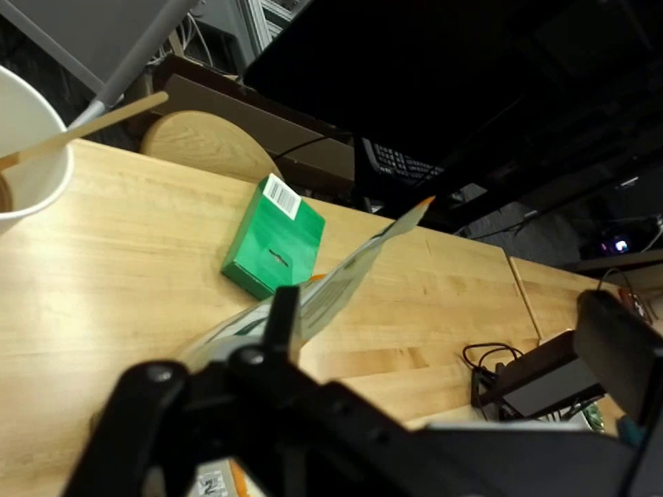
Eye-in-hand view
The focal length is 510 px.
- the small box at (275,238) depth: 48 cm
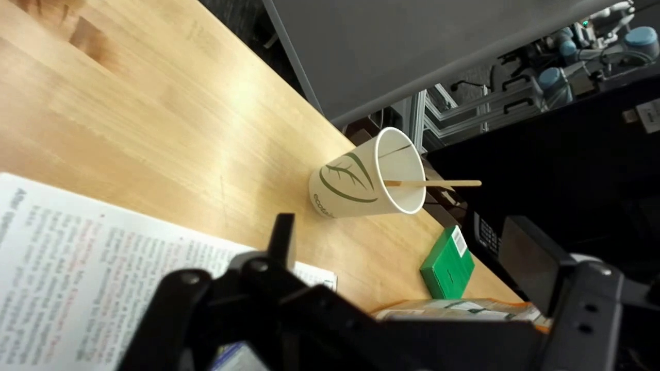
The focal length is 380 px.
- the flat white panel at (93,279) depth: 26 cm
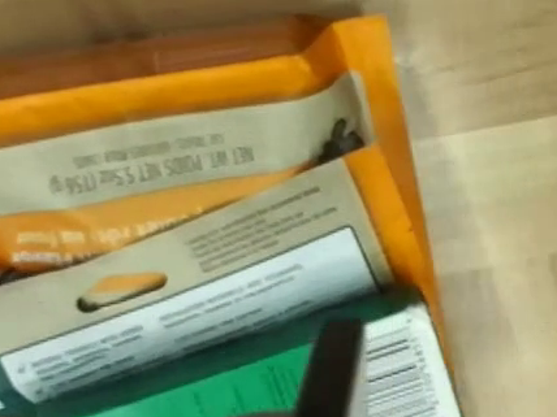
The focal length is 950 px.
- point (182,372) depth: 30 cm
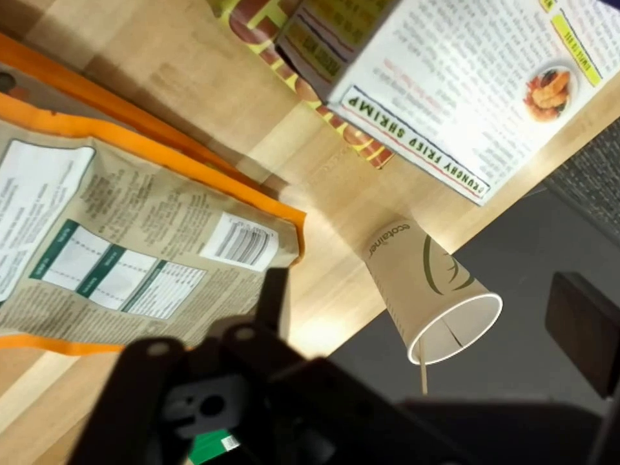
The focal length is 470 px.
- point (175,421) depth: 11 cm
